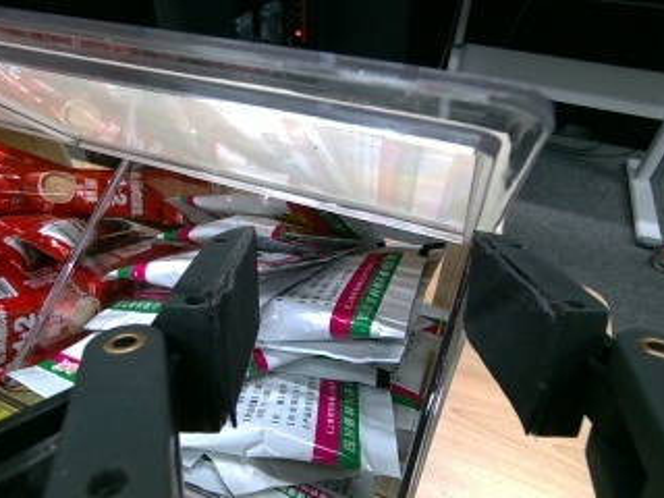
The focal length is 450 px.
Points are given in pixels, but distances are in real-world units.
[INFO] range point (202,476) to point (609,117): 213.9 centimeters.
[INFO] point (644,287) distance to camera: 129.7 centimeters.
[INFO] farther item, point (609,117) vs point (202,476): Point (609,117).
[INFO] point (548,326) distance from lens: 7.2 centimeters.
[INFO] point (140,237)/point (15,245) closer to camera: Point (15,245).
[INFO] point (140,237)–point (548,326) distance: 17.0 centimeters.
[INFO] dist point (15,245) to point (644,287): 152.6 centimeters.
